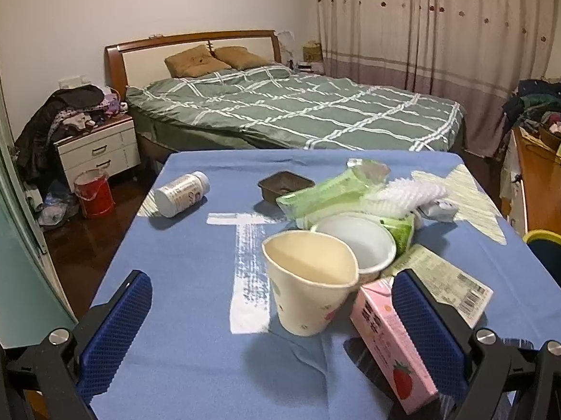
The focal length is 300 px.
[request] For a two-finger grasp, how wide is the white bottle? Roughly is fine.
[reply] approximately 4 cm
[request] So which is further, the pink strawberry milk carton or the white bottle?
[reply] the white bottle
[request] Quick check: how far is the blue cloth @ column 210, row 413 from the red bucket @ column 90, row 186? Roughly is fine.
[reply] approximately 175 cm
